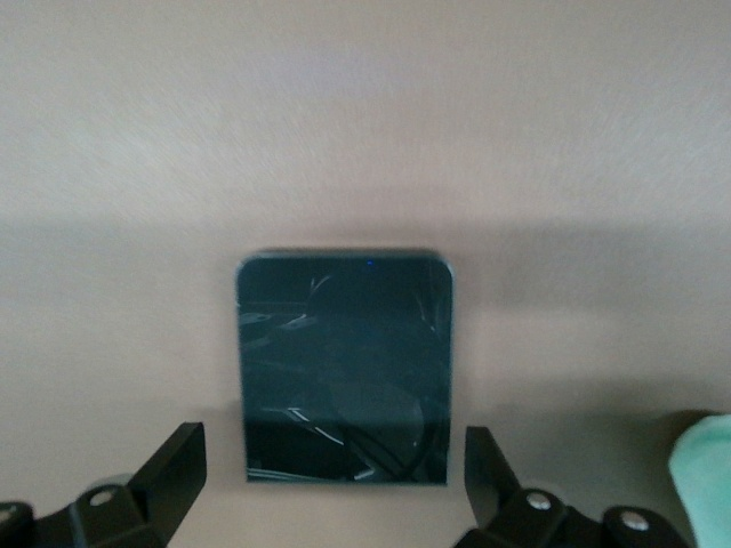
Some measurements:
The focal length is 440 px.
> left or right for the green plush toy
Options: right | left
right
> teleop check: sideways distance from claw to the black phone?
Right 0.2 centimetres.
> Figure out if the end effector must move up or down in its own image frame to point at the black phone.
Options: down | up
up
